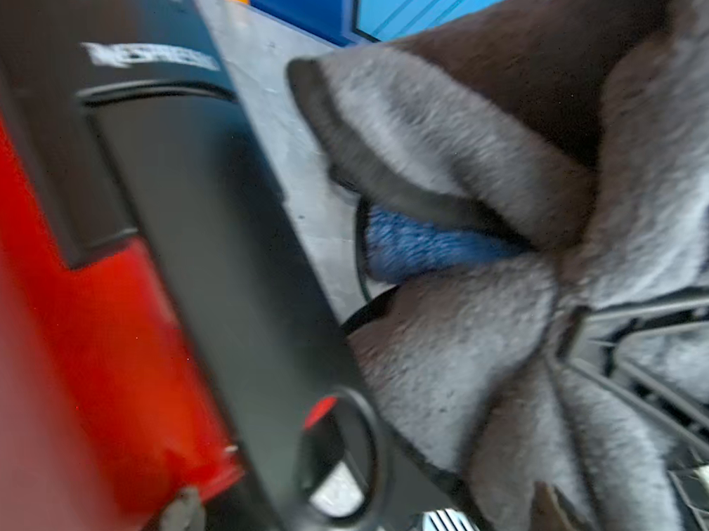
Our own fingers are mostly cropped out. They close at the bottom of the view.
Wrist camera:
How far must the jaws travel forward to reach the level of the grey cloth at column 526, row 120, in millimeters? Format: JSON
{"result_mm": 64}

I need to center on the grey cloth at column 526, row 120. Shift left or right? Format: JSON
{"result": "right"}

